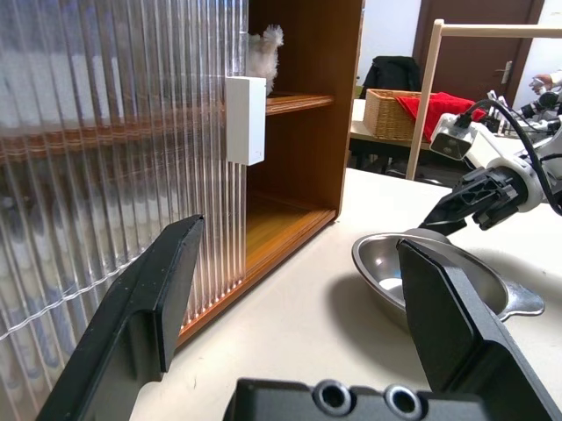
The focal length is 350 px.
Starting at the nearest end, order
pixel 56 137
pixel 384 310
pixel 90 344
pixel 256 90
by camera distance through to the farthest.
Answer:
pixel 90 344 < pixel 56 137 < pixel 256 90 < pixel 384 310

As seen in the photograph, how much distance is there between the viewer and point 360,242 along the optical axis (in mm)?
345

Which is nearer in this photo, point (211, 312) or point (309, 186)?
point (211, 312)

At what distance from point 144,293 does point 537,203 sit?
1.268 feet

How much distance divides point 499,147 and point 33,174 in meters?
0.407

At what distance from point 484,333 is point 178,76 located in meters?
0.191

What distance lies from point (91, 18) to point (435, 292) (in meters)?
0.170

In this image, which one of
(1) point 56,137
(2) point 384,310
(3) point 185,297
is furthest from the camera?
(2) point 384,310

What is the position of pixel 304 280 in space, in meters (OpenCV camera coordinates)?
(0.024, 0.071, 0.359)

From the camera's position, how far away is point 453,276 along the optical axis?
0.084m

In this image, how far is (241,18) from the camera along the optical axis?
0.747 ft

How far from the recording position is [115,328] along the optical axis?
0.208ft

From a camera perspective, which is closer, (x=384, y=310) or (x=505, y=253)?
(x=384, y=310)

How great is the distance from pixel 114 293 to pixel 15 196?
0.105m

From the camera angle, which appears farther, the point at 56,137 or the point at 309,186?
the point at 309,186

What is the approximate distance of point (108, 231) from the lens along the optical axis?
0.597ft

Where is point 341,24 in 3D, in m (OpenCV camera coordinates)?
(0.068, -0.210, 0.387)

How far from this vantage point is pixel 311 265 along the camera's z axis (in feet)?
1.260

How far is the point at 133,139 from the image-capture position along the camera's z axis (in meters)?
0.181

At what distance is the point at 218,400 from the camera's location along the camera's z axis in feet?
0.743

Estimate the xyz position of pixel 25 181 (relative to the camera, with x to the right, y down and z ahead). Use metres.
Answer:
(-0.106, -0.013, 0.142)

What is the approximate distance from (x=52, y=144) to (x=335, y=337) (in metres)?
0.241

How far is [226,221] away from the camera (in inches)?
10.46
